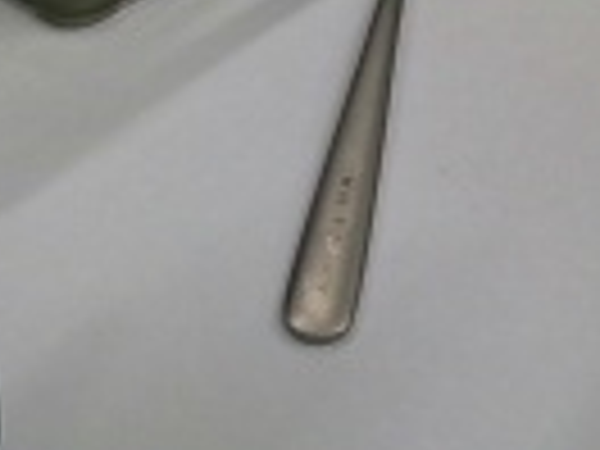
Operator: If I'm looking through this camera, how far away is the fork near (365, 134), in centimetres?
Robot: I'd estimate 21.2 centimetres.
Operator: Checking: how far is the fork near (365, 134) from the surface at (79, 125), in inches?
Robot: Approximately 2.4 inches.
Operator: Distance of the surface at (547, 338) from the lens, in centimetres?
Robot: Looks like 18.1 centimetres.
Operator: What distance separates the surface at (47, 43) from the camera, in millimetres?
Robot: It's roughly 232 millimetres from the lens.
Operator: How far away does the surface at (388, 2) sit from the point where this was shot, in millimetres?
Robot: Looks like 247 millimetres.
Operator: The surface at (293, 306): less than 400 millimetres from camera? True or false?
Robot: True.
